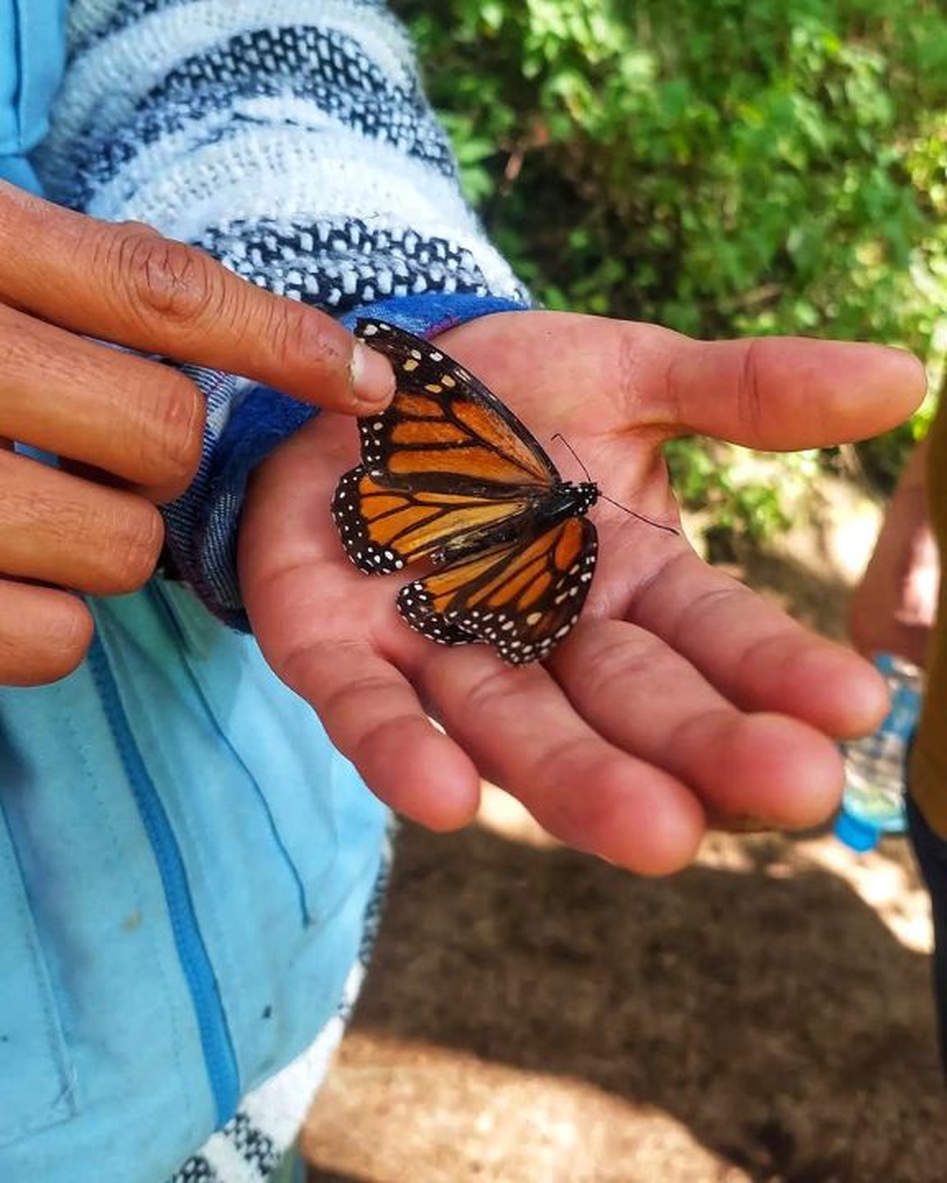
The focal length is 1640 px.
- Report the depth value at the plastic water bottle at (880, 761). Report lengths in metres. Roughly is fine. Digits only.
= 1.09
